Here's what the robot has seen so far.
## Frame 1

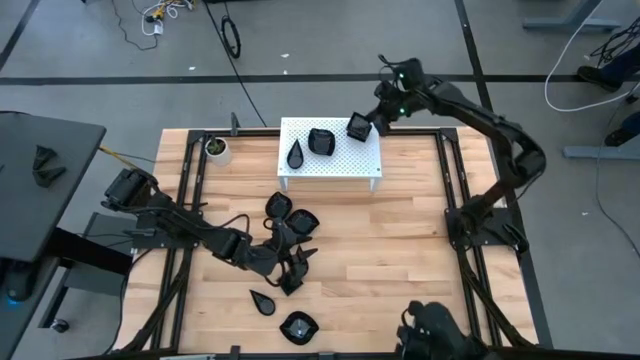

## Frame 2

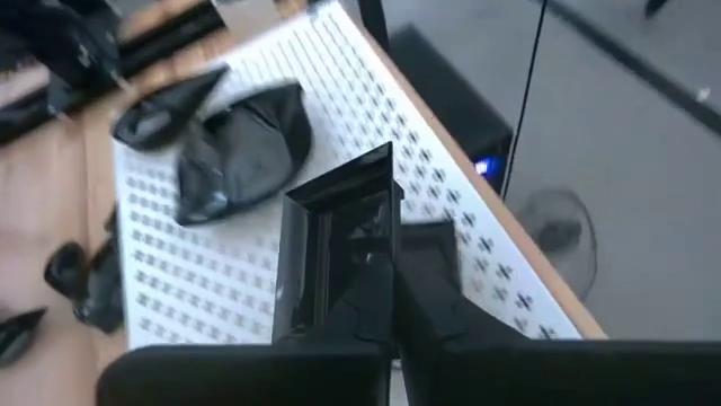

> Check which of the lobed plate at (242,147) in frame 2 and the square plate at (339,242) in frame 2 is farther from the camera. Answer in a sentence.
The lobed plate is the more distant one.
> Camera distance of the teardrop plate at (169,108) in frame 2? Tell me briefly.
264 millimetres from the camera.
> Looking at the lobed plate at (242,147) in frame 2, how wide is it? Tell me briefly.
Approximately 88 millimetres.
